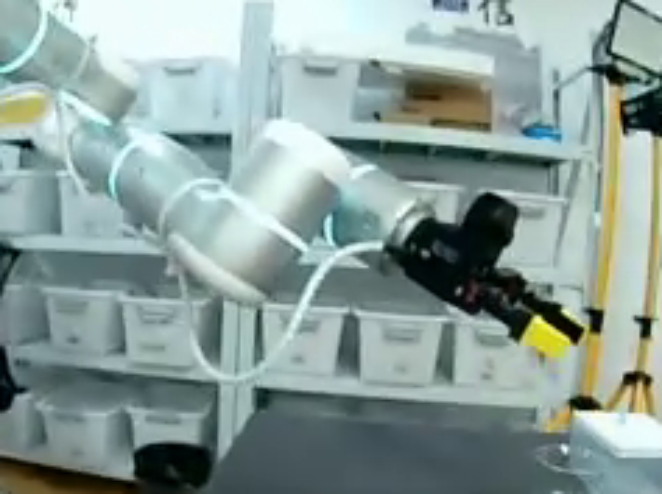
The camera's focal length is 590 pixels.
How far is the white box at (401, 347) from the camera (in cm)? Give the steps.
True span ≈ 24.4 cm
Edges: (361, 344), (437, 350)
Span in pixels = √((437 - 361)² + (350 - 344)²) = 76 px
Depth = focal length · true span / span in pixels = 590 · 24.4 / 76 = 189.4 cm
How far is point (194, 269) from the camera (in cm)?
55.8
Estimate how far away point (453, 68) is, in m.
1.805
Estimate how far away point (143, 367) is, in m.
2.000
